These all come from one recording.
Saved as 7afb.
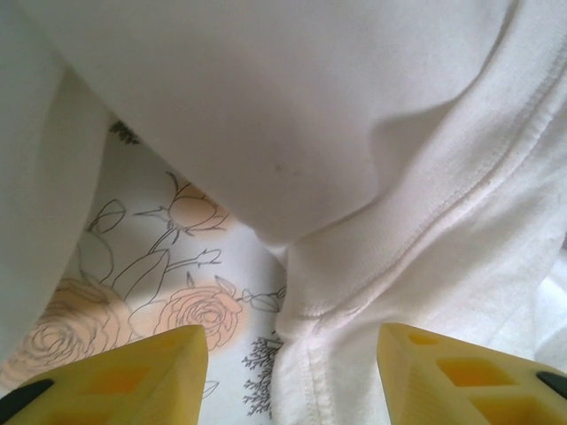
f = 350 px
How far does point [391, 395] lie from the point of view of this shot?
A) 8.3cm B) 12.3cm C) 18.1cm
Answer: A
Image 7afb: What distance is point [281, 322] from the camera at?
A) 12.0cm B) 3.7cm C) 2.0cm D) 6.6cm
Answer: A
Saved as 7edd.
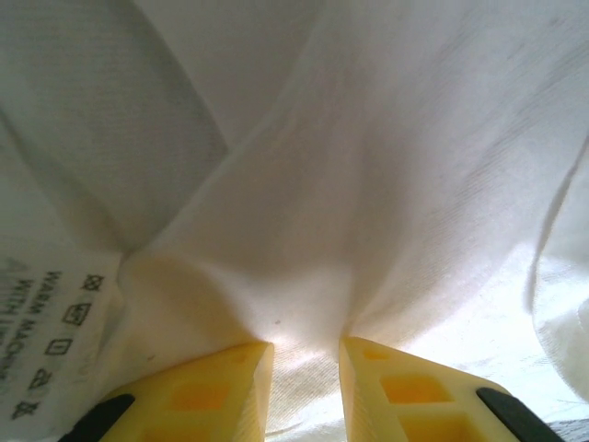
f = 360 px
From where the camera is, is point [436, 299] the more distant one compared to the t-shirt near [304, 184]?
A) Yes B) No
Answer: A
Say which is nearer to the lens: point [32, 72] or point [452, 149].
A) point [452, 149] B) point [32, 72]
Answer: B
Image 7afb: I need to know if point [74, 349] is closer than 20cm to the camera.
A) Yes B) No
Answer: A
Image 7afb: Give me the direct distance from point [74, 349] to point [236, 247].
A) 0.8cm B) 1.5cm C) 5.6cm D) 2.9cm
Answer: C
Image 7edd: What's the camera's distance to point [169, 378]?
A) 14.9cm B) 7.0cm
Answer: B
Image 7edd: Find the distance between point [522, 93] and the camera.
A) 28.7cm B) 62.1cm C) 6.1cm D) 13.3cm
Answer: C
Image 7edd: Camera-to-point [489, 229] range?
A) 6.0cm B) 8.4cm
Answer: B
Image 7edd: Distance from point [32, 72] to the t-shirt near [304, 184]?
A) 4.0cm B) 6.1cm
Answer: A
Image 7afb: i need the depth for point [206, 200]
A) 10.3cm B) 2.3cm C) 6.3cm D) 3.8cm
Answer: A
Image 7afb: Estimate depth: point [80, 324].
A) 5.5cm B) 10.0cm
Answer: B
